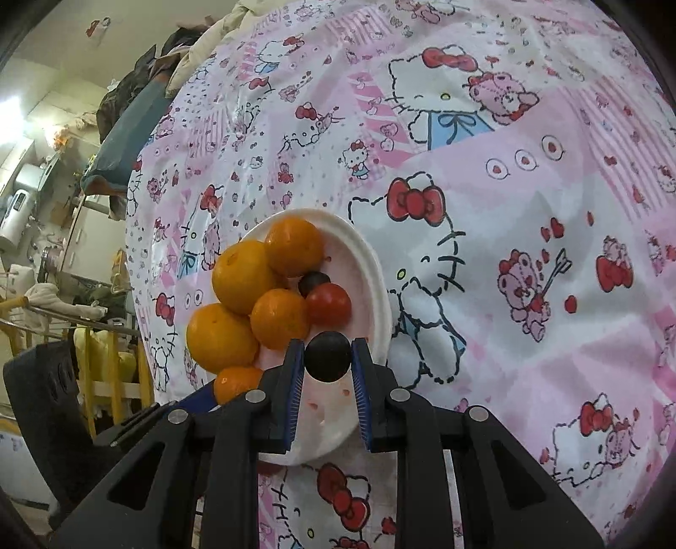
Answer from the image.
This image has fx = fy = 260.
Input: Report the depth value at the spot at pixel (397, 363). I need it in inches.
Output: 5.8 in
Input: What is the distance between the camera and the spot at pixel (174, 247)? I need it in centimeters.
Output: 32.8 cm
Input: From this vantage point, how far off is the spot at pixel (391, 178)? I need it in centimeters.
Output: 16.8 cm
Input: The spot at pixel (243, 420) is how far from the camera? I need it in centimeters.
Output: 6.5 cm
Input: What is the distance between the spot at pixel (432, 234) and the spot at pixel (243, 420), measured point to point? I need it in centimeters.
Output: 13.4 cm
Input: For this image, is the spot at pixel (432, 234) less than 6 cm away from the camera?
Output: No
